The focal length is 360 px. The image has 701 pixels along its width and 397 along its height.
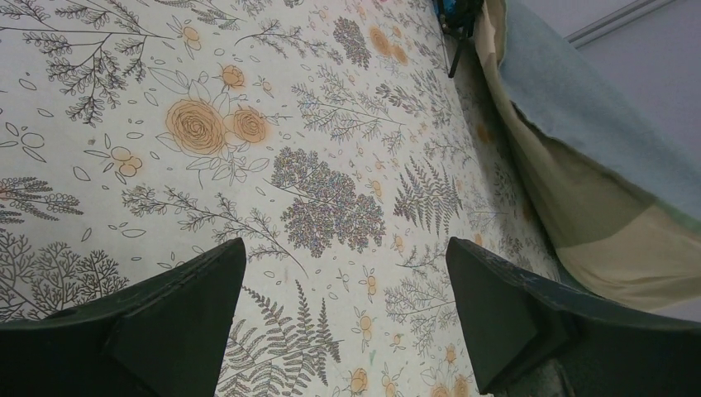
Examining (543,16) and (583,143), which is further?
(543,16)

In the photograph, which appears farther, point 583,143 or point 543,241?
point 543,241

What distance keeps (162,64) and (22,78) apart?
73mm

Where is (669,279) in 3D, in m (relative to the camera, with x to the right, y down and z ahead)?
(0.432, 0.106, 0.479)

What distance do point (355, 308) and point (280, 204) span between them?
0.105 m

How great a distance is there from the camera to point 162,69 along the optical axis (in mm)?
226

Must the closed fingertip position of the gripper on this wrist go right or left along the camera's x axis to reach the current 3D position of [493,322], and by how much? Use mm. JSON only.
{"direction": "right", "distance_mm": 43}

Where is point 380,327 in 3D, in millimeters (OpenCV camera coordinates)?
(24, 108, 306)

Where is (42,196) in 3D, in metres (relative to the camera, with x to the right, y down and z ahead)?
(-0.147, -0.003, 0.167)

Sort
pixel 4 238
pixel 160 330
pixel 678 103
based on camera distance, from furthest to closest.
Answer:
pixel 678 103 > pixel 4 238 > pixel 160 330

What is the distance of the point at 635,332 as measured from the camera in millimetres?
52

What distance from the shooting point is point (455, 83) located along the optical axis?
1.902ft

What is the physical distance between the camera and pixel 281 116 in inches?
11.39

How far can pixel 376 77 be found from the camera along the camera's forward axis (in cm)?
41.1

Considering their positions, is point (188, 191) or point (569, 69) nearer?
point (188, 191)

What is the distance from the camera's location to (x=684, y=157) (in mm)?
462

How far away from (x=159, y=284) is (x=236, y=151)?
0.557 ft

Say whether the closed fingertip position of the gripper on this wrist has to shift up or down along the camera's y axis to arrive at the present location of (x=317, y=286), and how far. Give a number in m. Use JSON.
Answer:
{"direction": "down", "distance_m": 0.045}

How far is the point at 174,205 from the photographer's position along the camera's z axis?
0.688 ft

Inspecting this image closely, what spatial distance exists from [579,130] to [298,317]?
481mm

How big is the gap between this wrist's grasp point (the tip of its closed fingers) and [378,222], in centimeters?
19.4

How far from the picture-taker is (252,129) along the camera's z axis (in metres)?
0.265

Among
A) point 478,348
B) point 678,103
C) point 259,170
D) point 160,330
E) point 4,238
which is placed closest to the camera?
point 160,330

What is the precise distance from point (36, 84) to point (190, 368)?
0.174 m

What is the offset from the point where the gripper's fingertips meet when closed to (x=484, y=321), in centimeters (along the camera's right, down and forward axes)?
(4.3, 1.8, -3.9)

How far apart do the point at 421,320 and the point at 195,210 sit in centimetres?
23.8

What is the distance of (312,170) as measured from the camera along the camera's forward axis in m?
0.297
